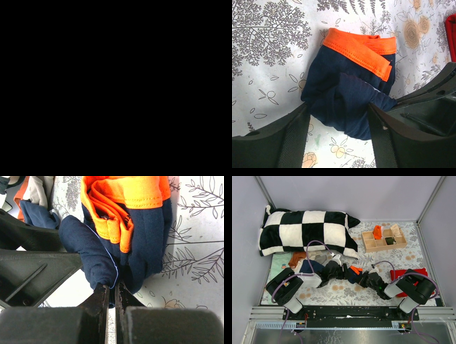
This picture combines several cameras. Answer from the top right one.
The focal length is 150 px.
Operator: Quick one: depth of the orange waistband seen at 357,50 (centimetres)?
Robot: roughly 14.8cm
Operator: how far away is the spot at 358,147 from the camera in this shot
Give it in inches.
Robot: roughly 7.5in
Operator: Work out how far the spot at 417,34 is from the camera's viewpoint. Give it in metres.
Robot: roughly 0.254m
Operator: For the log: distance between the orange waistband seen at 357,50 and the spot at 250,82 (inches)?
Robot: roughly 3.9in
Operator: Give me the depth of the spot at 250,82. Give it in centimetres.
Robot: roughly 12.7cm
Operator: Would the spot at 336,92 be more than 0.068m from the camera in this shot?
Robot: yes
